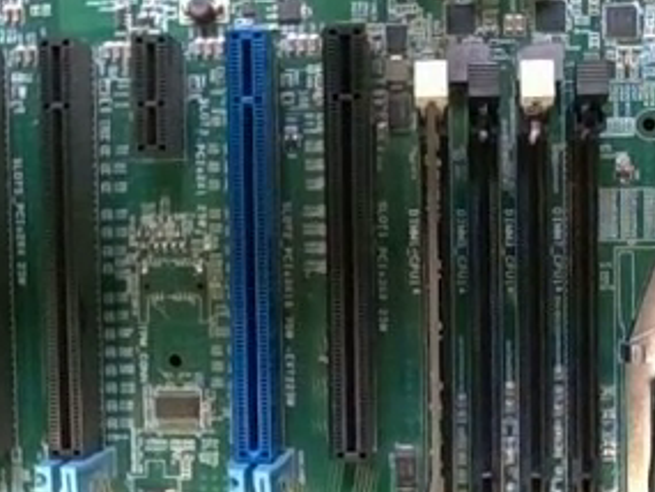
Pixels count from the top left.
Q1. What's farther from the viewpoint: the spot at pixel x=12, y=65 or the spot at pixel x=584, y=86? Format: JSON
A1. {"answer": "spot at pixel x=12, y=65"}

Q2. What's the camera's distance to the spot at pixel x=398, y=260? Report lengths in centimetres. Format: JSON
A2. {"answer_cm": 19.4}

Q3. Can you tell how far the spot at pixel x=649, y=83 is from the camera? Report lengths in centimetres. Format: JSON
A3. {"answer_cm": 18.7}

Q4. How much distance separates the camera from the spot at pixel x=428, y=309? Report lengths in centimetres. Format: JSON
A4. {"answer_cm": 17.6}

